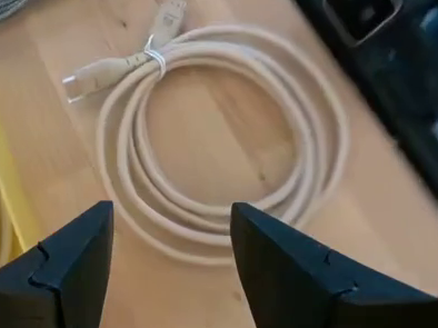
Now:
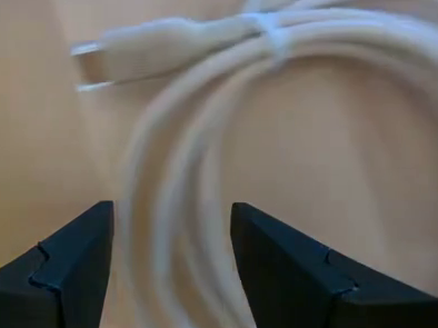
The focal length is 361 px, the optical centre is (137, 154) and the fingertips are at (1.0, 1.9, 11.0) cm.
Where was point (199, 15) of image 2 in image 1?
[120, 55]
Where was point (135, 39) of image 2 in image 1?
[90, 71]
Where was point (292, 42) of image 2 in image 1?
[170, 60]
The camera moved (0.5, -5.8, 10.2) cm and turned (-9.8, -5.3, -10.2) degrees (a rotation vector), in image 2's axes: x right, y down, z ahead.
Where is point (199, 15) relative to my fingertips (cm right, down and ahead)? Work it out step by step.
Same point in image 1: (120, 55)
Lens distortion: small
With the camera's turn undone = (120, 55) rotated by (9.8, 5.3, 10.2) degrees = (178, -14)
Disparity in y = -14 - 15 = -29 px
Pixels from centre = -14 - 154 = -168 px
Depth = (focal length * move down - pixels from centre * move ahead) / disparity = (361 * (-5.8) - (-168) * 10.2) / (-29) = (-2093.8 - (-1713.6)) / (-29) = -380.2 / (-29) = 13.1 cm
Right of the camera = (x - centre x) * depth / focal length = (199 - 137) * 13.1 / 361 = 2.2 cm
Down from the camera = (y - centre y) * depth / focal length = (15 - 154) * 13.1 / 361 = -5.0 cm
From the fingertips = (right, down, depth) - fingertips = (2.2, -5.0, 13.1) - (1.0, 1.9, 11.0) = (1.2, -6.9, 2.1) cm
Between the fingers? no
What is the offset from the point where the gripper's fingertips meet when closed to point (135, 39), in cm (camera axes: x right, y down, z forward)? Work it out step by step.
Same point in image 1: (90, 71)
Lens distortion: small
With the camera's turn undone = (90, 71) rotated by (9.8, 5.3, 10.2) degrees = (144, -1)
Disparity in y = -1 - 39 = -40 px
Pixels from centre = -1 - 154 = -155 px
Depth = (focal length * move down - pixels from centre * move ahead) / disparity = (361 * (-5.8) - (-155) * 10.2) / (-40) = (-2093.8 - (-1581)) / (-40) = -512.8 / (-40) = 12.8 cm
Right of the camera = (x - centre x) * depth / focal length = (135 - 137) * 12.8 / 361 = -0.1 cm
Down from the camera = (y - centre y) * depth / focal length = (39 - 154) * 12.8 / 361 = -4.1 cm
From the fingertips = (right, down, depth) - fingertips = (-0.1, -4.1, 12.8) - (1.0, 1.9, 11.0) = (-1.1, -6.0, 1.8) cm
Between the fingers? no
